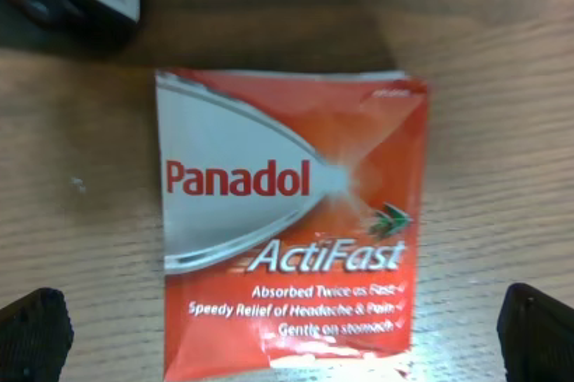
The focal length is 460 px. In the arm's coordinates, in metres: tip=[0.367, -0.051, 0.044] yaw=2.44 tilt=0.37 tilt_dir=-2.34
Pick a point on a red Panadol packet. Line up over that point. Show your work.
Red Panadol packet: pixel (293, 147)
Going straight down, the gripper lands at: (268, 273)
Gap right in the picture ≈ 0.006 m
Gap up in the picture ≈ 0.031 m
Picture right, in the arm's axes = (cos(yaw), sin(yaw)) = (cos(2.44), sin(2.44)) = (-0.764, 0.645)
Picture up, in the arm's axes = (-sin(yaw), cos(yaw)) = (-0.645, -0.764)
Move = gap right × picture right + gap up × picture up = 0.006 × (-0.764, 0.645) + 0.031 × (-0.645, -0.764) = (-0.025, -0.020) m
Target = tip + move = (0.367, -0.051) + (-0.025, -0.020) = (0.342, -0.071) m
Length of the move = √((-0.025)² + (-0.020)²) = 0.032 m
Lined up before the move (within 0.02 m)? 0.032 ≥ 0.02, so no
